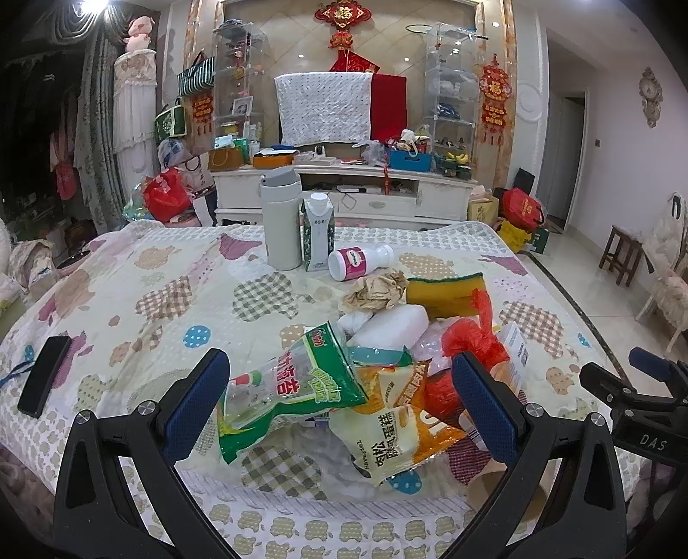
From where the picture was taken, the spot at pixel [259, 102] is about 1.8 m away.
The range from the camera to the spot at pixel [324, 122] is 1.8 m.
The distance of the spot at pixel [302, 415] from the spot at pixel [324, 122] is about 2.1 m.
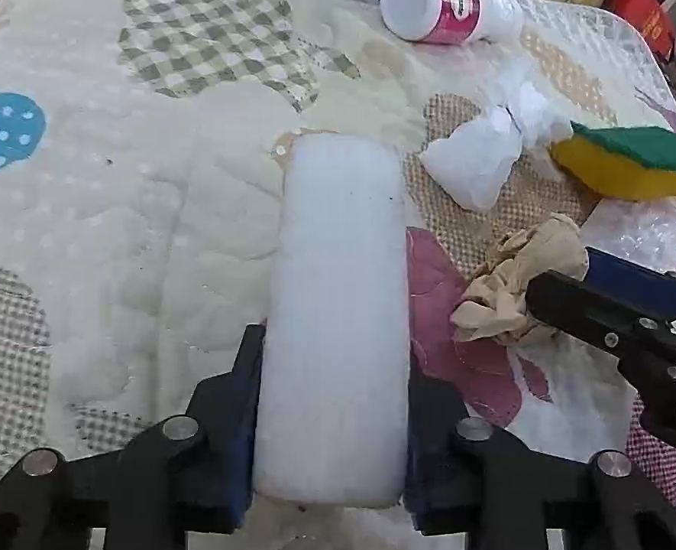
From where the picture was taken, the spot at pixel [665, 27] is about 1.4 m away.
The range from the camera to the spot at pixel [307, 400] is 0.1 m.
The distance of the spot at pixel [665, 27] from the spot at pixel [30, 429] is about 2.1 m.
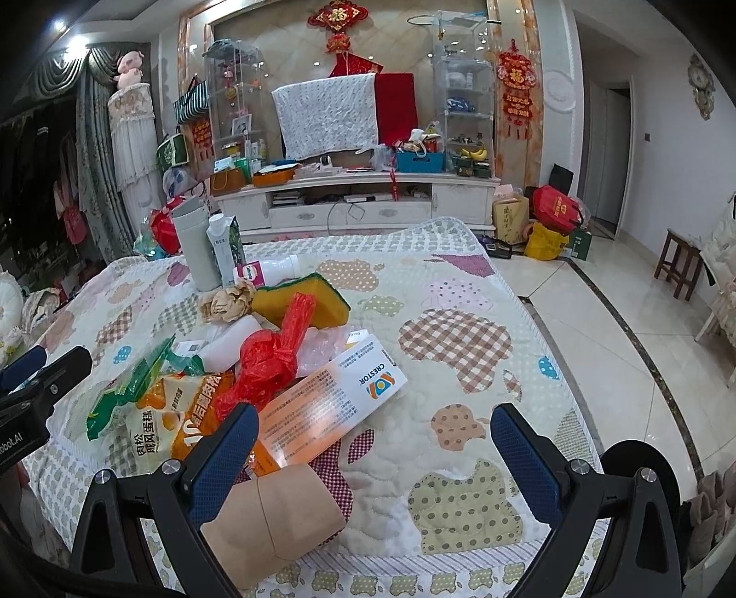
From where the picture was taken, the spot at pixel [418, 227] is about 0.6 m away.
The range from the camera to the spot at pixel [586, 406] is 0.7 m.
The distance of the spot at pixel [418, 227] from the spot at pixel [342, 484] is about 0.6 m.
